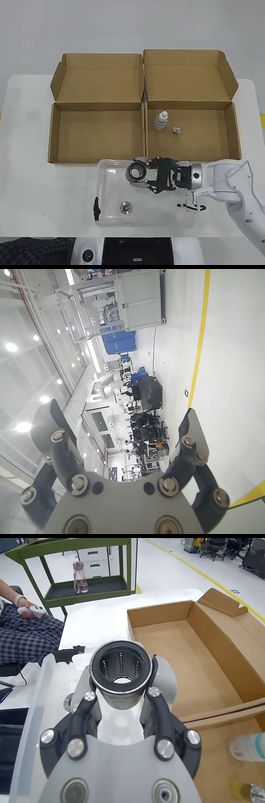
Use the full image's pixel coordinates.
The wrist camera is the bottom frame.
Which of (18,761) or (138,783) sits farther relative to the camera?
(18,761)

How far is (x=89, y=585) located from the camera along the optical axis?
38.17 inches

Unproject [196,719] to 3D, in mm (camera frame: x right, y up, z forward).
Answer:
(97, -76, 187)

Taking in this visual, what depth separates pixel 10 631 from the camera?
449mm

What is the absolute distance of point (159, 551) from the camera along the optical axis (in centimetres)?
314.9

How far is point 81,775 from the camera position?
49 millimetres

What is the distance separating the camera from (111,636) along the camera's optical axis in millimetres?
389

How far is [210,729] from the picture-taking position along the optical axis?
0.235 meters

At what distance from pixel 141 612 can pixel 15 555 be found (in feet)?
2.730

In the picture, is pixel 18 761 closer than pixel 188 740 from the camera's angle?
No

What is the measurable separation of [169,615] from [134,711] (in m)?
0.319

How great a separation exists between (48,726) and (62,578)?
9.517ft

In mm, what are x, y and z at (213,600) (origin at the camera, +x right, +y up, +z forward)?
(256, 222, 369)

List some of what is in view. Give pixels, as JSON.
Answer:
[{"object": "bearing", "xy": [120, 678]}]

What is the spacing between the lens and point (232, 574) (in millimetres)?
2314

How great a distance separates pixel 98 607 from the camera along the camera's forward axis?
0.484m

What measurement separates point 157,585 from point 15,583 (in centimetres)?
284.9

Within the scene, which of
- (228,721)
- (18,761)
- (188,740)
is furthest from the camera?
(228,721)
